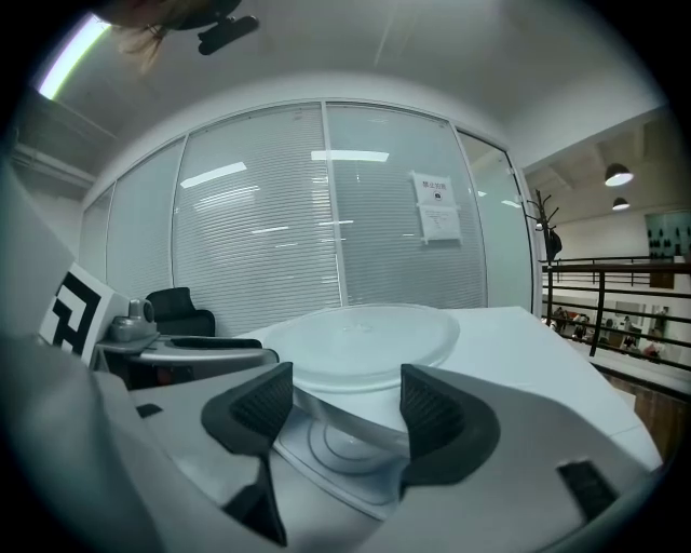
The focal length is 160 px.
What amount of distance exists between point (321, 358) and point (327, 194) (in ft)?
2.892

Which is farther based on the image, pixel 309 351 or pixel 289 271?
pixel 289 271

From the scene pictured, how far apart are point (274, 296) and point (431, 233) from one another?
974mm

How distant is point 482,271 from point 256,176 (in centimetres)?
159.6

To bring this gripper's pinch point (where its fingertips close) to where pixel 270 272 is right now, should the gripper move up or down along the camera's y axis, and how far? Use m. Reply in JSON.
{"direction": "up", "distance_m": 0.107}

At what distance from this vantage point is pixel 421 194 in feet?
2.929

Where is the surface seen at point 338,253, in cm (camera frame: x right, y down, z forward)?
(-3.8, -15.6, 84.9)

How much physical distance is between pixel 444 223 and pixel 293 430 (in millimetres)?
1200

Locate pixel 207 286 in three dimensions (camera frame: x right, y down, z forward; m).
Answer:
(-0.783, 0.021, 0.766)

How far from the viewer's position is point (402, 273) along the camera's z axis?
902 millimetres

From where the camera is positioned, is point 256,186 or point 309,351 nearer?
point 309,351

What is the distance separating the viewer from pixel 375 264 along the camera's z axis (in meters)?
0.883

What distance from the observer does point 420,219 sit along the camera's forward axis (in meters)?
0.901

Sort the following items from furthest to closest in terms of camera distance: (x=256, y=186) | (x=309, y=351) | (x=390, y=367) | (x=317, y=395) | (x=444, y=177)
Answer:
(x=444, y=177)
(x=256, y=186)
(x=309, y=351)
(x=390, y=367)
(x=317, y=395)

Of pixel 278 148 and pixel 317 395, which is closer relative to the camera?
pixel 317 395

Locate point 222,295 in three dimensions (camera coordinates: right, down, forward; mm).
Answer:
(-680, 69, 780)

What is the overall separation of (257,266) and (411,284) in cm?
86.4

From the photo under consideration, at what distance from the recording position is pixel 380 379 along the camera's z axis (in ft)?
0.399

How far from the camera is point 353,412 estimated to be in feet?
0.303

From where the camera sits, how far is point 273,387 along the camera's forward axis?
0.233 ft

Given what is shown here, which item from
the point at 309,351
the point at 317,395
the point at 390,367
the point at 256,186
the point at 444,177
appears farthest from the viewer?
the point at 444,177

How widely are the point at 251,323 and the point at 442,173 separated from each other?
154.1 cm

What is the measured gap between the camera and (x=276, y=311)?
82.0 cm

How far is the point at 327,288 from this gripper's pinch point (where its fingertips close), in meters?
0.750

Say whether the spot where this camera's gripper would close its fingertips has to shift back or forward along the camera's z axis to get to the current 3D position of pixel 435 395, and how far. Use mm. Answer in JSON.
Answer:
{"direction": "back", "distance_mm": 52}

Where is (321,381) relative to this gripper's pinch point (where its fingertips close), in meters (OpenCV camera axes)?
(-0.014, 0.031, 0.019)

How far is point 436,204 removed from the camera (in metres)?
0.905
